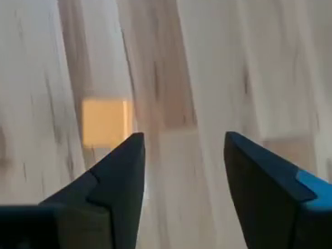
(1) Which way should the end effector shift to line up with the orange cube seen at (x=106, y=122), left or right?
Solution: left
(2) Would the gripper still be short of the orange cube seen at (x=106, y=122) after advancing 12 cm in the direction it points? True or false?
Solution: false
